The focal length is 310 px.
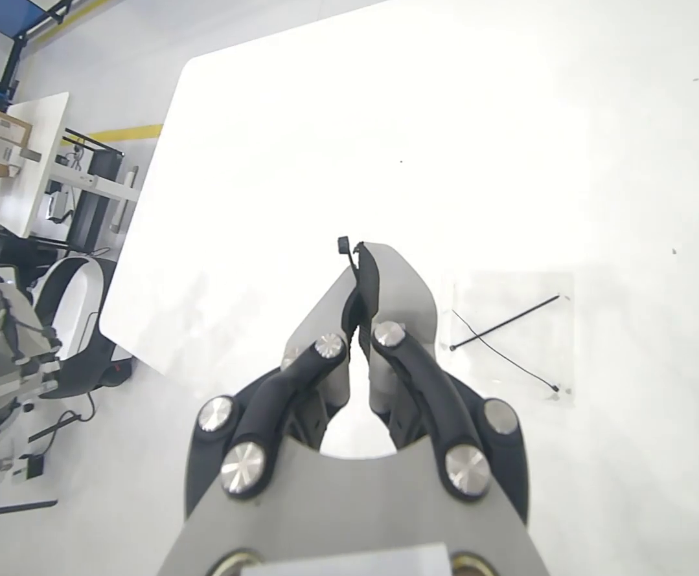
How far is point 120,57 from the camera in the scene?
2260 mm

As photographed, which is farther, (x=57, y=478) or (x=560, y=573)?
(x=57, y=478)

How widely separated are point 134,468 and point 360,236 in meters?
2.077

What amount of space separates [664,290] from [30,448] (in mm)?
3429

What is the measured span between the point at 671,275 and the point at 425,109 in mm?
268

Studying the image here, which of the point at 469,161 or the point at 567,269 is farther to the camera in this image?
the point at 469,161

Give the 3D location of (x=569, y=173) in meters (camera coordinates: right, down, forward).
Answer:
(0.193, -0.100, 0.238)

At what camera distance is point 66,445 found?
6.775 ft

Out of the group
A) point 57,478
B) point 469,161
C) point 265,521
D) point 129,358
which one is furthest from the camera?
point 57,478

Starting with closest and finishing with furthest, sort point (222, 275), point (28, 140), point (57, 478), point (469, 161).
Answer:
point (469, 161) < point (222, 275) < point (28, 140) < point (57, 478)

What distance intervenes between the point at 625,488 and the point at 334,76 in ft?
1.698

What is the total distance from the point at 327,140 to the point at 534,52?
24.1 centimetres

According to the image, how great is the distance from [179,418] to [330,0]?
2189 mm

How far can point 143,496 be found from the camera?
1633mm

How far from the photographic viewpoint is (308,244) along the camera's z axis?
373 mm

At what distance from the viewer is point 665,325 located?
19.9 cm

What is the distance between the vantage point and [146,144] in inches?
78.43

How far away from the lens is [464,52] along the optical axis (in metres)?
0.296

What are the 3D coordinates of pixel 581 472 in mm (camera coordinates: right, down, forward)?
(173, 135, 214)

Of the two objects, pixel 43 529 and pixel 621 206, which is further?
pixel 43 529

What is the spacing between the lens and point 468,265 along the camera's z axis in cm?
27.3

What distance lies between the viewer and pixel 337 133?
371mm

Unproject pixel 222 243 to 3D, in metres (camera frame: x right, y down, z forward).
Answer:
(-0.191, -0.071, 0.455)
